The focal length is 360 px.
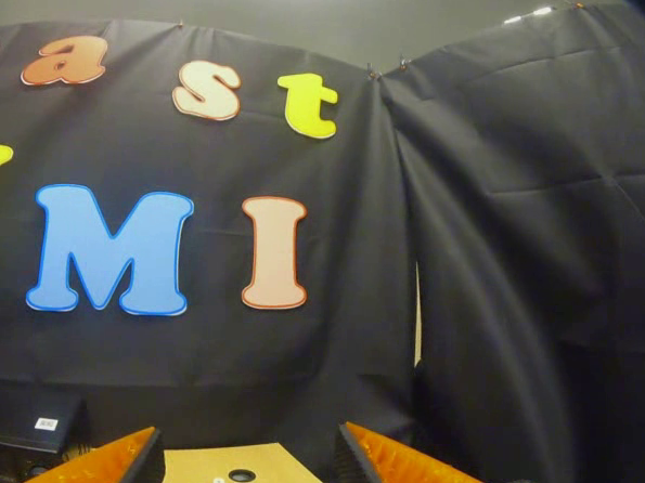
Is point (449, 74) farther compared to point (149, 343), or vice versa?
point (449, 74)

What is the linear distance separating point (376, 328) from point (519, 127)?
775 mm

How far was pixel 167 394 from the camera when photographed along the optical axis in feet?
2.02

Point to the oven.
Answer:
[5, 436]

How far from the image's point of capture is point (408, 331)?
0.92m

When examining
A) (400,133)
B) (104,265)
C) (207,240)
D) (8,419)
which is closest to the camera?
(8,419)

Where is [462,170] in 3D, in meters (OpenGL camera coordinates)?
(0.418, 0.243, -0.954)

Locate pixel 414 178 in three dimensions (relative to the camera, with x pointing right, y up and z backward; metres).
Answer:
(0.293, 0.227, -1.051)

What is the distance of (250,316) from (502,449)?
773 mm

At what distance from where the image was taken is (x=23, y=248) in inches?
20.30

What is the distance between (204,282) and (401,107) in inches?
37.63

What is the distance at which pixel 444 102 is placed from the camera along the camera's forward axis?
1.04m

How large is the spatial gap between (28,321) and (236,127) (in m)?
0.74

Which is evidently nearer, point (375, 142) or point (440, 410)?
point (440, 410)

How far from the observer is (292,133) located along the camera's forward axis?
97.3 cm

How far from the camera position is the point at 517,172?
835mm

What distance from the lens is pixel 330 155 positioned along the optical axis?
101.5cm

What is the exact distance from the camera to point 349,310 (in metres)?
0.89
